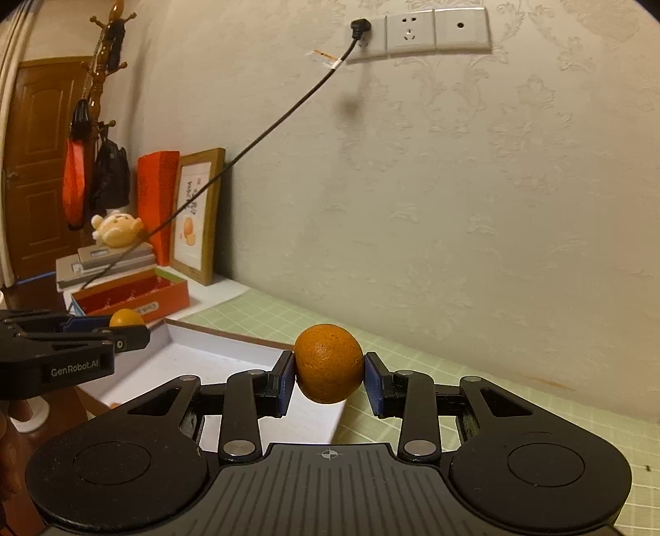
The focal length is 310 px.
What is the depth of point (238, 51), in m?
0.604
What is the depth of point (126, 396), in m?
0.338
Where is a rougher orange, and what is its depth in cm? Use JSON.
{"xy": [329, 363], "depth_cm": 12.7}
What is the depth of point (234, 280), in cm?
81.4
